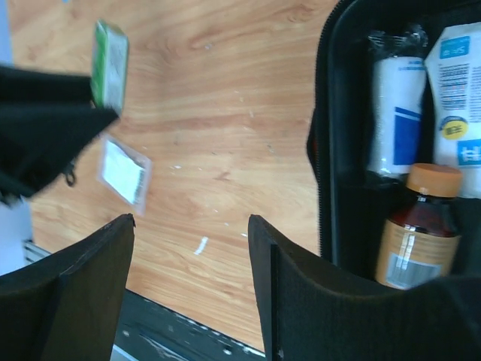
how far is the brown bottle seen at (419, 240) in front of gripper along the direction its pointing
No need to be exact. Around 1 inch forward.
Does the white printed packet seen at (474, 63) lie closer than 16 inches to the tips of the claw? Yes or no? Yes.
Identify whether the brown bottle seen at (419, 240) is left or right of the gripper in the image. The answer is right.
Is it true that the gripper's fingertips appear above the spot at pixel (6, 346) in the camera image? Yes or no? Yes.
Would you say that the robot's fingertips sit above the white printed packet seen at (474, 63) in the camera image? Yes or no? No.
